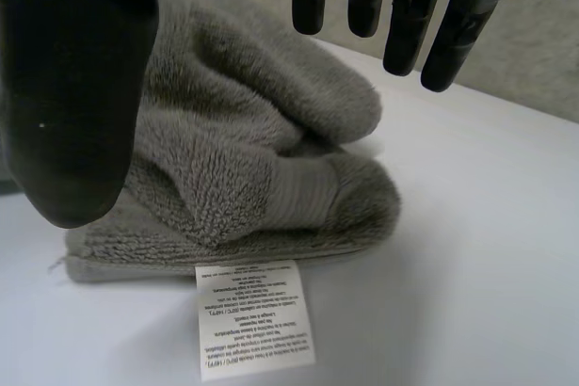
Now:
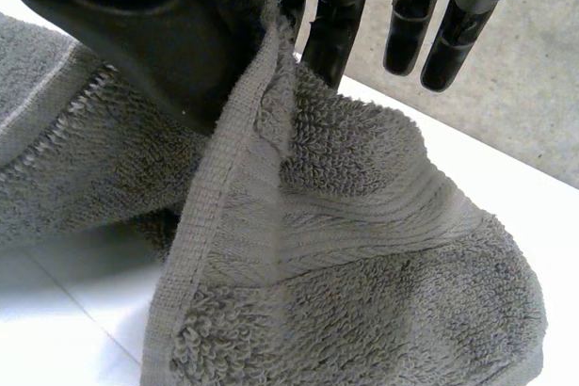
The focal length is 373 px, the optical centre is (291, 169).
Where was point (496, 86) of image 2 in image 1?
out of view
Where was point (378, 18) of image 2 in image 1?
[509, 26]
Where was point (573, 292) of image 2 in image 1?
out of view
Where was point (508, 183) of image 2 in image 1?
out of view
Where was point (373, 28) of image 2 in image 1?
[503, 37]
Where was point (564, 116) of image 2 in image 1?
out of view
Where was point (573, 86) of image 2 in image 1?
out of view
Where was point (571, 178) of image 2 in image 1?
out of view
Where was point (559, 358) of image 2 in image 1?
out of view
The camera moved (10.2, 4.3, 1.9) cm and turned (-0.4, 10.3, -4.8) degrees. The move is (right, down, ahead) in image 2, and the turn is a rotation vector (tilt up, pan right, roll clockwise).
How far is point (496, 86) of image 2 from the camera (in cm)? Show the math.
Match in image 1: out of view, so can't triangulate
Depth by eye: about 52.1 cm
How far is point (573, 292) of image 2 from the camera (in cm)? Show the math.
Match in image 1: out of view, so can't triangulate
Depth by eye: about 37.3 cm
